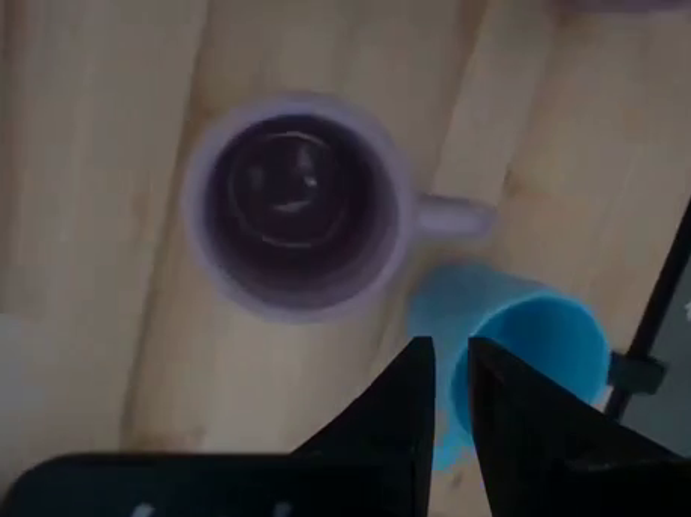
The real-world width of the handle at (453,217) is close to sixteen millimetres.
Between the handle at (453,217) and the blue mug at (472,302), the more distant from the lens is the blue mug.
